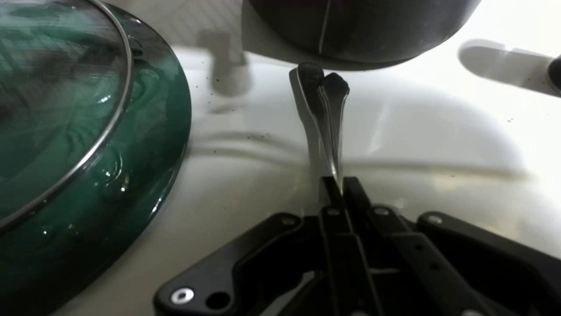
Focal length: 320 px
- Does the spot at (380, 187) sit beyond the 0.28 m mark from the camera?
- No
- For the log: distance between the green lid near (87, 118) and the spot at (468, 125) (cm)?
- ~22.5 cm
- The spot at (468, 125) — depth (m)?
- ~0.207 m
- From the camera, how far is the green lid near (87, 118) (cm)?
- ~17.0 cm
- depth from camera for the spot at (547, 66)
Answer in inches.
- ~9.4 in
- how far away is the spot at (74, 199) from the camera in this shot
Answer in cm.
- ~15.4 cm
